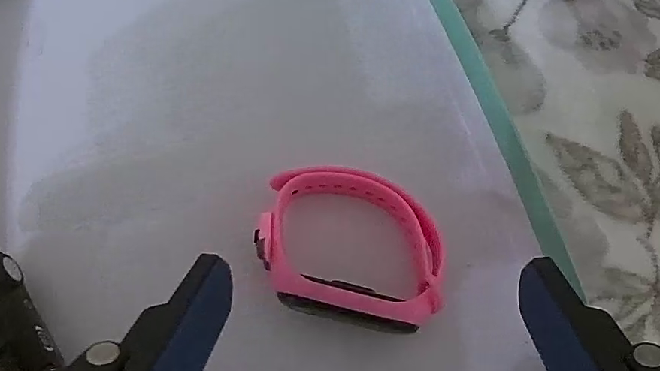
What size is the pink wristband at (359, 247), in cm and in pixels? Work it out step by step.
Actual span ≈ 6.0 cm
Edges: (258, 223), (443, 267)
Apparent span = √((443 − 258)² + (267 − 223)²) = 190 px
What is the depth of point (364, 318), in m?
0.132
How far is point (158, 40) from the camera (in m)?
0.188
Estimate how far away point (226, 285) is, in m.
0.105
